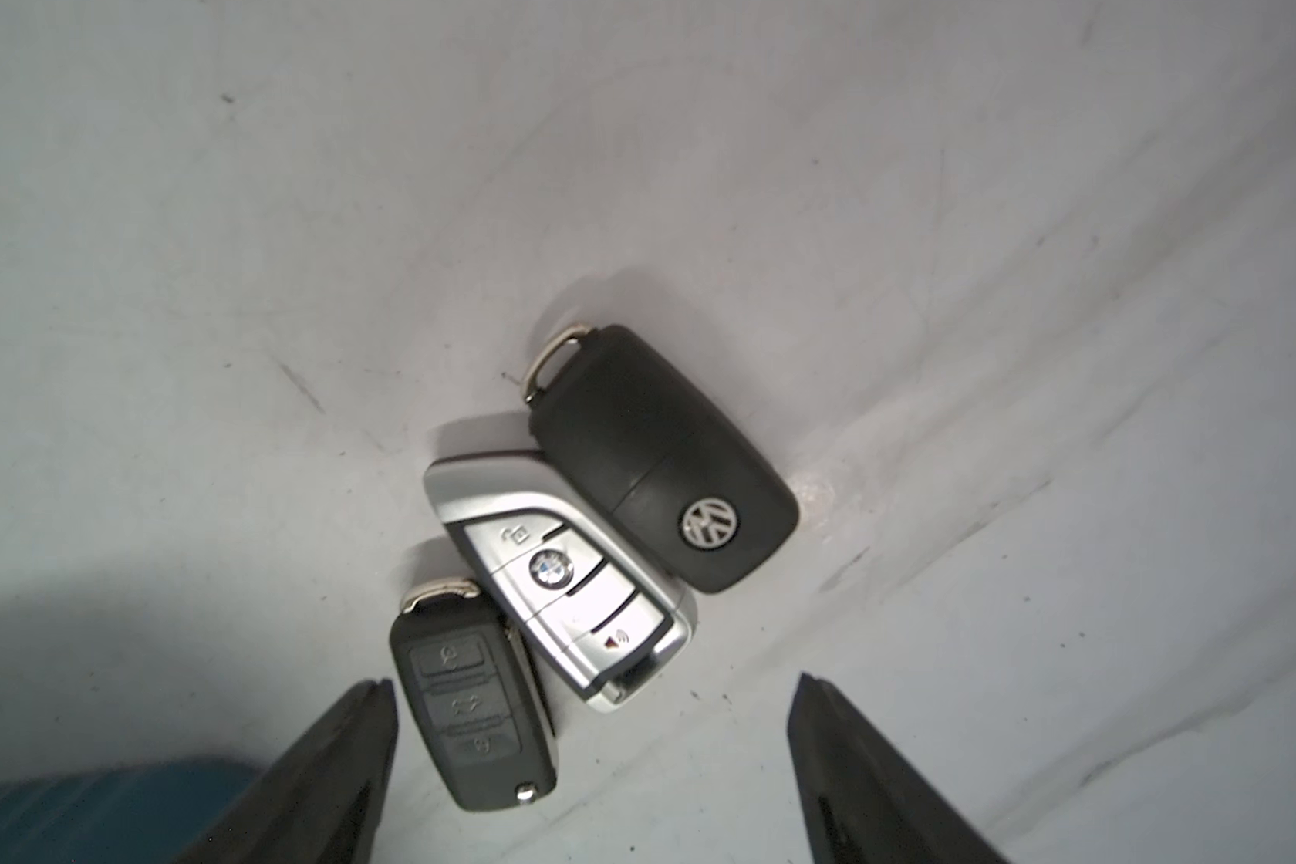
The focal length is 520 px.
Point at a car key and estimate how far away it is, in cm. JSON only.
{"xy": [460, 656], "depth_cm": 13.1}
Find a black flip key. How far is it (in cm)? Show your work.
Pixel: (646, 447)
Endpoints: (602, 510), (707, 399)
Span in pixels = √((707 - 602)² + (510 - 399)²) = 153 px
True span ≈ 3.3 cm
Depth = focal length × true span / span in pixels = 520 × 3.3 / 153 = 11.2 cm
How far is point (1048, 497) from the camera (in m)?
0.13
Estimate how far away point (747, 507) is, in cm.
11.5
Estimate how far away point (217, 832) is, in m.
0.06
